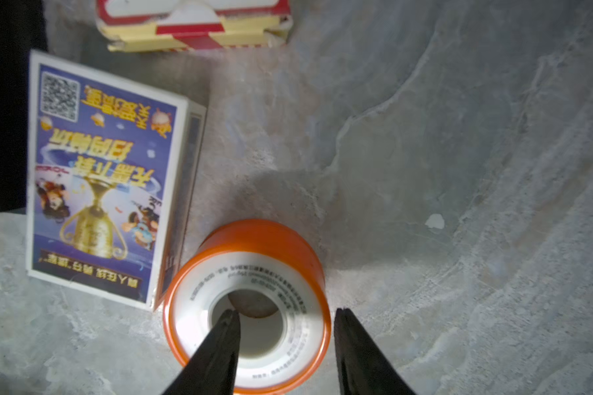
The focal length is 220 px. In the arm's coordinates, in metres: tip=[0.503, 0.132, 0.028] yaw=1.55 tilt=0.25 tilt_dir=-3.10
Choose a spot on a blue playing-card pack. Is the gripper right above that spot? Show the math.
Blue playing-card pack: pixel (102, 177)
Going straight down, the gripper lands at: (283, 321)
Gap right in the image ≈ -0.075 m
Gap up in the image ≈ 0.056 m
Image right, in the arm's axes = (cos(yaw), sin(yaw)) = (cos(1.55), sin(1.55)) = (0.021, 1.000)
Image up, in the arm's axes = (-sin(yaw), cos(yaw)) = (-1.000, 0.021)
Move = gap right × image right + gap up × image up = -0.075 × (0.021, 1.000) + 0.056 × (-1.000, 0.021) = (-0.058, -0.074) m
Goal = tip + move = (0.503, 0.132) + (-0.058, -0.074) = (0.445, 0.058) m
Distance to move = √((-0.058)² + (-0.074)²) = 0.094 m
Lined up (within 0.02 m)? 0.094 ≥ 0.02, so no
